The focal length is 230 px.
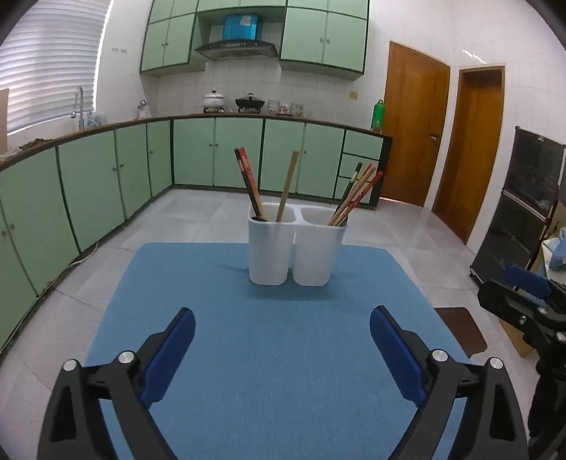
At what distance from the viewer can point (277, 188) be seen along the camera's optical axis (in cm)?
217.3

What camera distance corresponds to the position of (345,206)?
330 mm

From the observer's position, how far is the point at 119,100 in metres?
1.557

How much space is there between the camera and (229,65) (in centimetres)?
203.2

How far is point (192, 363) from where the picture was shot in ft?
0.765

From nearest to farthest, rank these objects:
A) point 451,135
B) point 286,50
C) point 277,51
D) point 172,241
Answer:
point 172,241 < point 286,50 < point 277,51 < point 451,135

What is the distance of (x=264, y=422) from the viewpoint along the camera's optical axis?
18.0 centimetres

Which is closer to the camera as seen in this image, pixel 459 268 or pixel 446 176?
pixel 459 268

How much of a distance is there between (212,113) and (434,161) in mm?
2588

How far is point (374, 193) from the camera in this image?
2.097 metres

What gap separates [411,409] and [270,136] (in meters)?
2.069

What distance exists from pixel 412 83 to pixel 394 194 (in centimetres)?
143.3

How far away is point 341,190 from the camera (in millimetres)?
2122

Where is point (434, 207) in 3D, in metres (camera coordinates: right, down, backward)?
(1.932, -0.323, -2.469)

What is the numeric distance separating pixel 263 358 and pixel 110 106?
7.935 ft

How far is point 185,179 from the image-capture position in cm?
217.0

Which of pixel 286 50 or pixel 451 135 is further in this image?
pixel 451 135

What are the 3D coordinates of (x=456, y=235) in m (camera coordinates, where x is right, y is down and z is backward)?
(1.898, 0.031, -1.982)

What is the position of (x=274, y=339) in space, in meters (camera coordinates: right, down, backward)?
(-0.012, 0.148, -0.287)

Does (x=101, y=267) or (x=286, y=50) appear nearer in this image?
(x=101, y=267)

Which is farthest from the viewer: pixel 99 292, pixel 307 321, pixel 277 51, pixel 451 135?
pixel 451 135

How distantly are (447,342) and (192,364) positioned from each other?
0.402 meters

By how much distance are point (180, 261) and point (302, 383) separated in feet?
1.023
